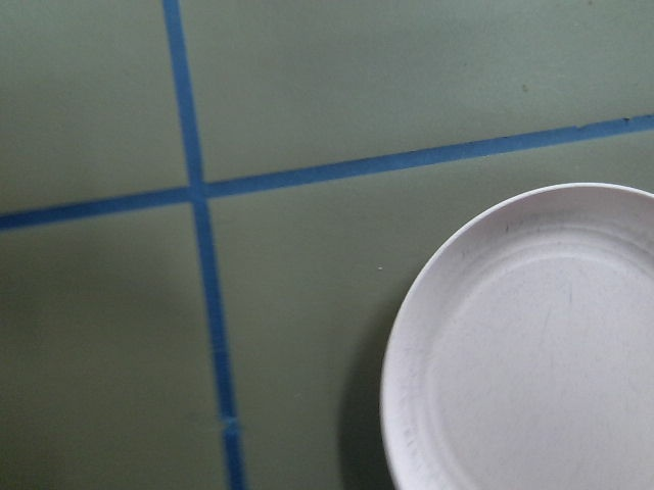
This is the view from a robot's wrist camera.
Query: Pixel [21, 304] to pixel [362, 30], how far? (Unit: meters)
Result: I get 0.257 meters.
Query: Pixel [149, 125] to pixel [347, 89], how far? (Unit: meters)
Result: I get 0.120 meters.
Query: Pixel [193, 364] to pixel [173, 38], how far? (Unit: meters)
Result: I get 0.193 meters.
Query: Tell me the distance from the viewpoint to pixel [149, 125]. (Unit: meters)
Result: I'd say 0.280 meters.
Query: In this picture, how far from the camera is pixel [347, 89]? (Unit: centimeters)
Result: It's about 28.7 centimeters away.
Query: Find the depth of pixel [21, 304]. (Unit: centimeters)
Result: Roughly 27.0 centimeters from the viewpoint.
